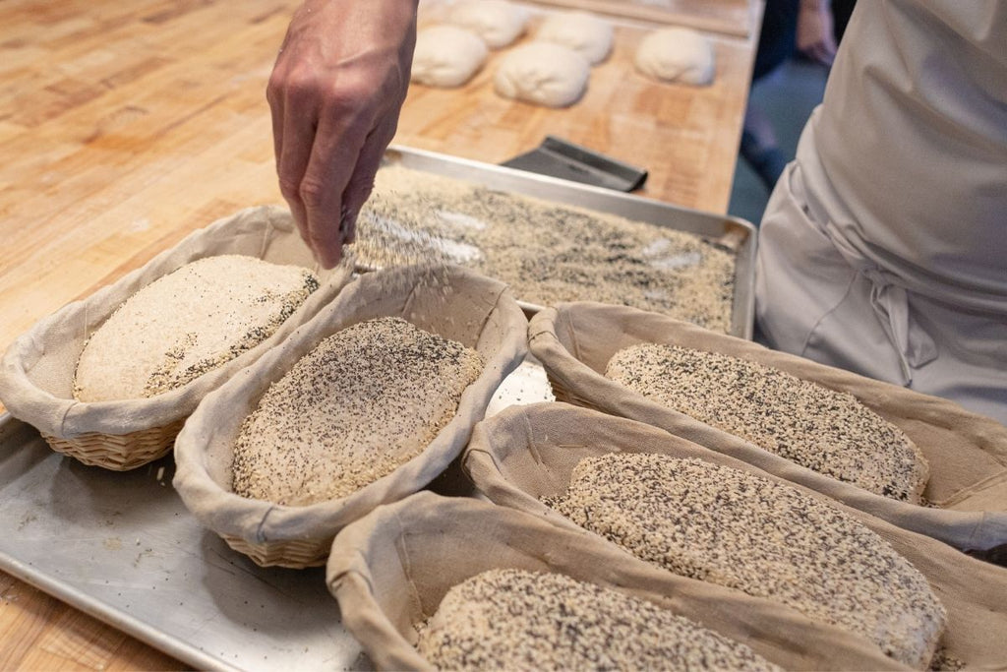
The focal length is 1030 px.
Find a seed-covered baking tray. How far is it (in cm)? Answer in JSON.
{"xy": [609, 204], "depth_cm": 111.3}
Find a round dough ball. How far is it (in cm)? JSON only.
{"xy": [543, 75], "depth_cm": 131.3}
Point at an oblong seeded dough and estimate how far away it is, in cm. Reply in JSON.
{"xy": [778, 416], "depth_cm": 72.1}
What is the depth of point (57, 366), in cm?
70.1
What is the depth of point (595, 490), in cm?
66.1
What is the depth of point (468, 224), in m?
1.04
